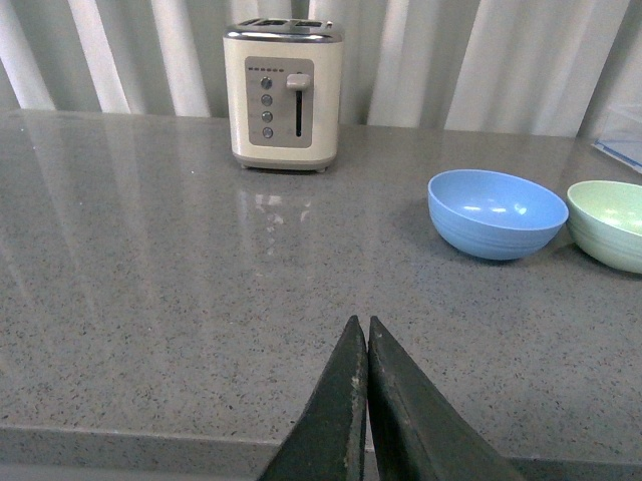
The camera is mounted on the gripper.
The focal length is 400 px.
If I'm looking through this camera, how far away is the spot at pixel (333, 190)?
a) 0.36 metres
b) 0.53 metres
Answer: b
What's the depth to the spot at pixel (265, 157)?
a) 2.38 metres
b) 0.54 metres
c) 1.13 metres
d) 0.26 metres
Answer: b
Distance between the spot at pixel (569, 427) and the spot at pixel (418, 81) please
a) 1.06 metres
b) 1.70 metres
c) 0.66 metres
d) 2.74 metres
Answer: c
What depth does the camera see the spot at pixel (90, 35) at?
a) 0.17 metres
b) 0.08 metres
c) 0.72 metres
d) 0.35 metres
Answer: c
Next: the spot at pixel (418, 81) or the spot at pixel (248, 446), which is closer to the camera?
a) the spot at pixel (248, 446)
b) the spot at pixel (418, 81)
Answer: a
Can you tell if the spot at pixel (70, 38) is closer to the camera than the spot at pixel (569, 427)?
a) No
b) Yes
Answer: a
